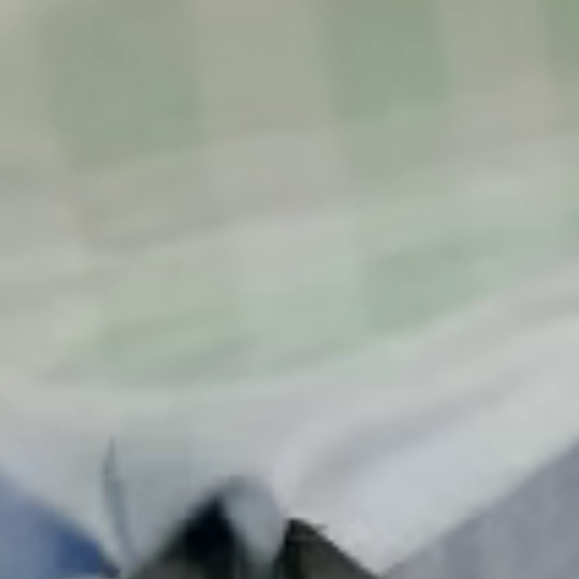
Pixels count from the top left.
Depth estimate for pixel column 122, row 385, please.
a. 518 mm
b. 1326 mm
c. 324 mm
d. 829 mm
c.
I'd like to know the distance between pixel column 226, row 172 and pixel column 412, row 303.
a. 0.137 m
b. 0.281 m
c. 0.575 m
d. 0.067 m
d.
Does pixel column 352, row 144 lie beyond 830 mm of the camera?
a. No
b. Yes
a.
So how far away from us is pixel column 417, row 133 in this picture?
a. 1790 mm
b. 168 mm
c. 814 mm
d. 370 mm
d.
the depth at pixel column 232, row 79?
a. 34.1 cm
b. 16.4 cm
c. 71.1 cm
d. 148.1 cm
a.
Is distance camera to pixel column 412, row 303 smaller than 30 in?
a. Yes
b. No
a.
